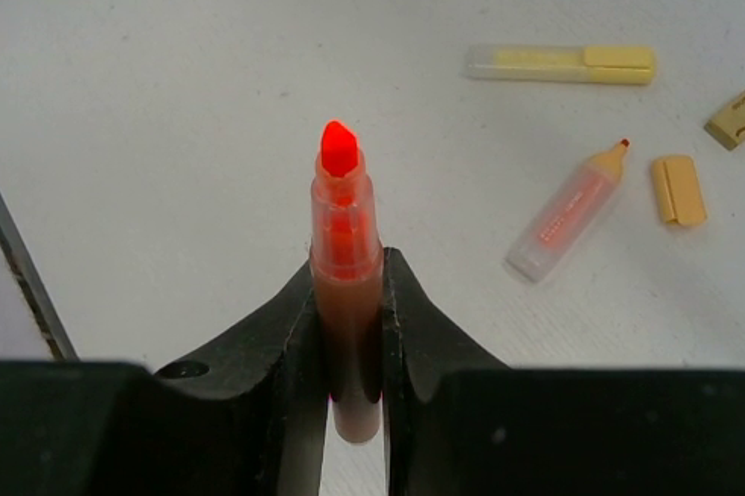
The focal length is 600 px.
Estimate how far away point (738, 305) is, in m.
0.33
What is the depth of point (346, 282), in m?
0.09
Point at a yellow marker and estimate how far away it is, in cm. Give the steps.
Pixel: (594, 64)
Edge pixels: (466, 65), (656, 65)
Apparent span = 656 - 466 = 190 px
True span ≈ 11.7 cm
Depth = focal length * true span / apparent span = 600 * 11.7 / 190 = 36.9 cm
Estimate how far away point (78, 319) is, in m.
0.38
